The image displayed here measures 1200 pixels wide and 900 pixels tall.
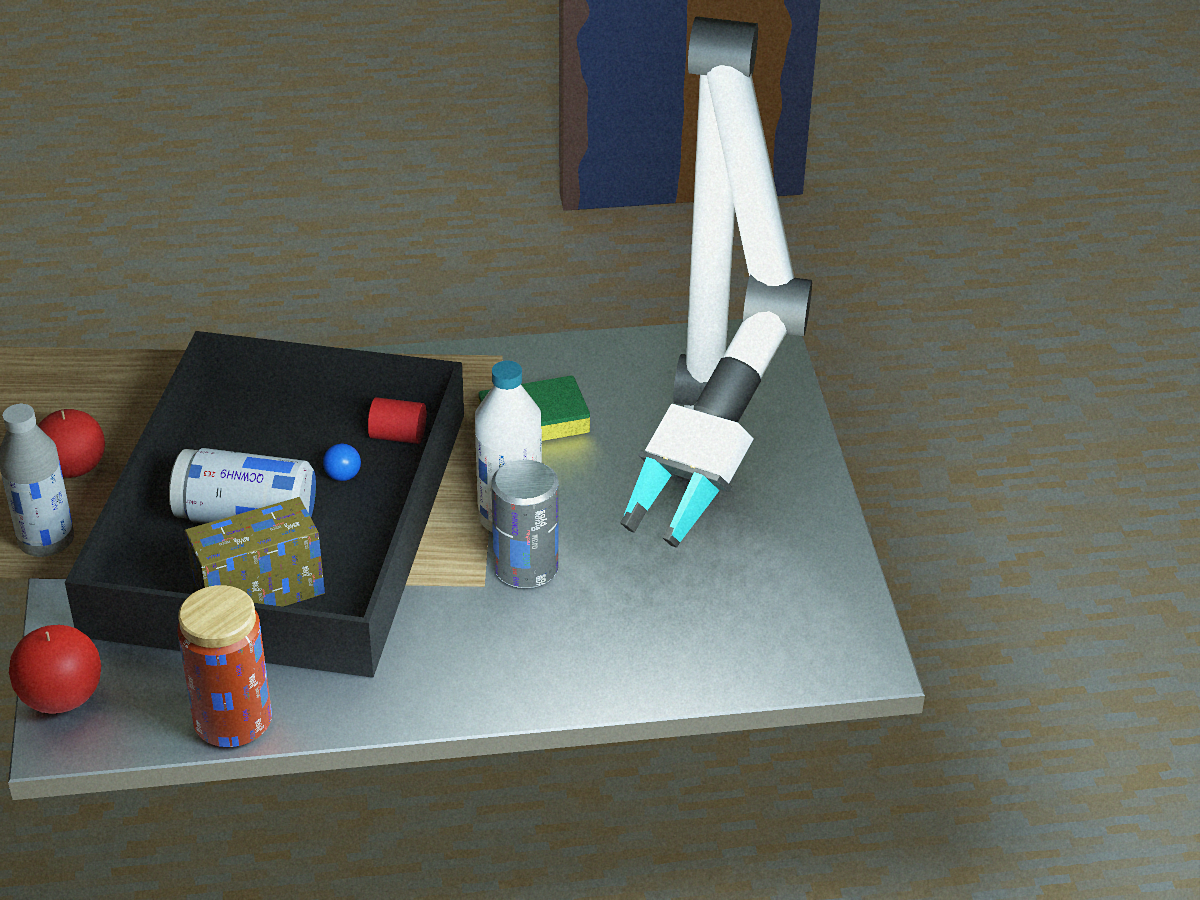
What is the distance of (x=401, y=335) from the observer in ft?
11.333

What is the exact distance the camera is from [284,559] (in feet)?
6.713

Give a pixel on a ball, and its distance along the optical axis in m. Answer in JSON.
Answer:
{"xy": [341, 462], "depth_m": 2.201}

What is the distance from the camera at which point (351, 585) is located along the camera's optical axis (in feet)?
6.921

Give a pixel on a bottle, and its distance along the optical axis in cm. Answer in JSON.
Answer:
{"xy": [34, 485], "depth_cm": 207.7}

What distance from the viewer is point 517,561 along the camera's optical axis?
2.087 metres

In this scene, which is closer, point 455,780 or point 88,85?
point 455,780

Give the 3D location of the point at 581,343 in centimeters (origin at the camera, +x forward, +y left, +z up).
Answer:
(241.9, 2.1, 12.3)

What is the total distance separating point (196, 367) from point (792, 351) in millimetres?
675

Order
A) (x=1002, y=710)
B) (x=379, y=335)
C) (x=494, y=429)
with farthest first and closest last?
(x=379, y=335) → (x=1002, y=710) → (x=494, y=429)

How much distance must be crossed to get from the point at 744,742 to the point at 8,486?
3.661 feet

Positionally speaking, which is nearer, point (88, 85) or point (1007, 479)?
point (1007, 479)

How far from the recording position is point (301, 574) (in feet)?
6.787

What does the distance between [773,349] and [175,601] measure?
61.6cm

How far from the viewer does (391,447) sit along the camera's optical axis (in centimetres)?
227.0

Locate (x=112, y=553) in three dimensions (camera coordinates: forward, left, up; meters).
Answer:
(2.109, 0.491, -0.104)

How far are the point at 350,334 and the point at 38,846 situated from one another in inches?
43.38

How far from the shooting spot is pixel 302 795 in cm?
272.0

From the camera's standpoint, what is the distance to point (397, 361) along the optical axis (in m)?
2.274
